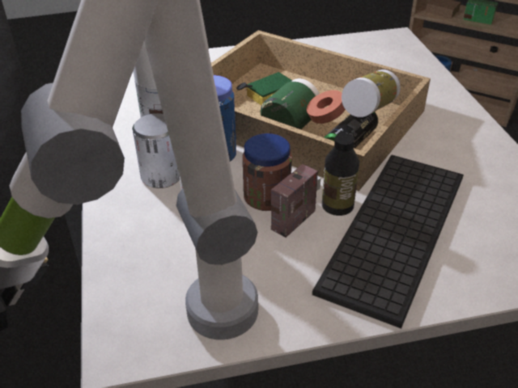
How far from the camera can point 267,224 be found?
38.13 inches

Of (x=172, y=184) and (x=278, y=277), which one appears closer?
(x=278, y=277)

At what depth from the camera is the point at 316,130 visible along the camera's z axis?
1.165 meters

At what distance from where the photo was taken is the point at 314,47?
1.276 meters

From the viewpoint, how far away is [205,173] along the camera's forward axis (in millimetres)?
635

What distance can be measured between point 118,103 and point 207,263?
10.01 inches

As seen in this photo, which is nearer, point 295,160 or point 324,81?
point 295,160

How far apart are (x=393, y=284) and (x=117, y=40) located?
536mm

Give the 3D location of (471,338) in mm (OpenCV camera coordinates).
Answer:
(664, 452, 1887)

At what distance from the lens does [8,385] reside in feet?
3.024

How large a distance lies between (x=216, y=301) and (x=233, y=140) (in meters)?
0.375

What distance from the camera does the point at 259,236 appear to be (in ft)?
3.108

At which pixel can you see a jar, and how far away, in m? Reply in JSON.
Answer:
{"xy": [265, 168], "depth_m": 0.932}

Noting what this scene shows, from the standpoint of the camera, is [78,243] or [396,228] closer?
[396,228]

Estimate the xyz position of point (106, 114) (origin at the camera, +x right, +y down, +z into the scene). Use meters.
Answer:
(-0.127, -0.066, 0.501)

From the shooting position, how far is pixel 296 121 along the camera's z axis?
109.7 cm

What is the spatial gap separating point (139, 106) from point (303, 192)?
33.2 centimetres

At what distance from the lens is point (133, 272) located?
2.923 ft
